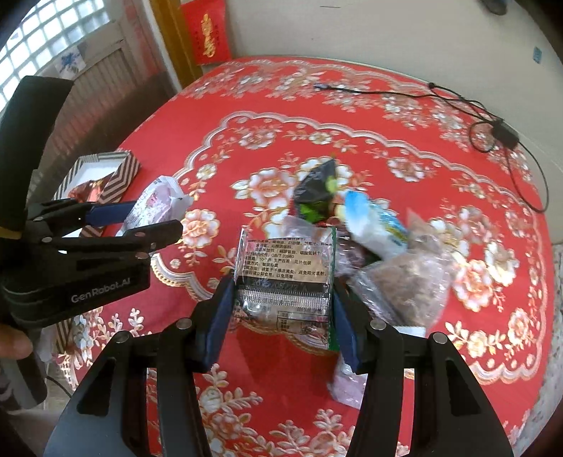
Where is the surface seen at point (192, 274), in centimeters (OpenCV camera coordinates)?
(-8.5, 4.4, 19.6)

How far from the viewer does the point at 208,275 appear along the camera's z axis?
7.64 inches

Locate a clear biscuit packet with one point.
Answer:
(286, 279)

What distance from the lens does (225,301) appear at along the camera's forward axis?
0.096m

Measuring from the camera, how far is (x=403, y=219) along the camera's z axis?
0.200 m

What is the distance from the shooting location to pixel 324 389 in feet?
0.452

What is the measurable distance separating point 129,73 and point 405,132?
0.712m

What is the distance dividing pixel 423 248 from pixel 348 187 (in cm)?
10.6

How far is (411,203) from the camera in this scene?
0.685ft

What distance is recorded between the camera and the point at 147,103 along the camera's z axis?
517 millimetres

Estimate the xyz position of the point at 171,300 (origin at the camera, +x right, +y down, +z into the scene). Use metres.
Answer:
(-0.105, 0.069, 0.184)

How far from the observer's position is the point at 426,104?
0.308 m

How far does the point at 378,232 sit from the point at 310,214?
5.8 centimetres

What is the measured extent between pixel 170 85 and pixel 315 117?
1.989 ft

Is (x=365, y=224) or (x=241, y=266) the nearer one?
(x=241, y=266)

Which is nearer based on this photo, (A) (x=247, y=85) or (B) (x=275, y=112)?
(B) (x=275, y=112)

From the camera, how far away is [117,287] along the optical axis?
7.6cm
